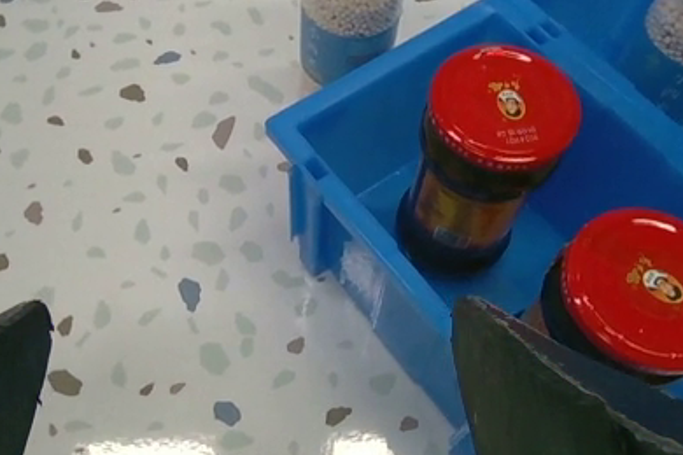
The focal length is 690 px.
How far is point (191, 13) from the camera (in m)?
0.52
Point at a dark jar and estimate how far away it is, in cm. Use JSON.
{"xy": [501, 118], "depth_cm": 29.3}
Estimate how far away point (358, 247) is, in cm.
33.1
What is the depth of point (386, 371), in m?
0.38
